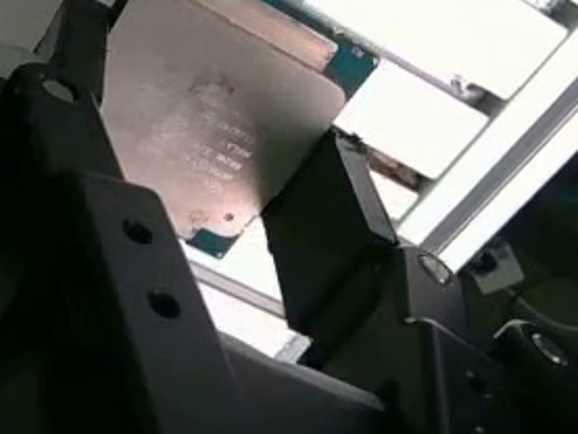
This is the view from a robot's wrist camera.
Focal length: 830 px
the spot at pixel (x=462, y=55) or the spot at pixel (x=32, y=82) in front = The spot at pixel (x=32, y=82).
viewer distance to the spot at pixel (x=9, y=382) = 0.07 m.
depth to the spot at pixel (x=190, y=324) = 0.08 m.
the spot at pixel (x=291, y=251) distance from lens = 0.15 m.
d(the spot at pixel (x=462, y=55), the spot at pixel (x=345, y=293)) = 0.18 m.
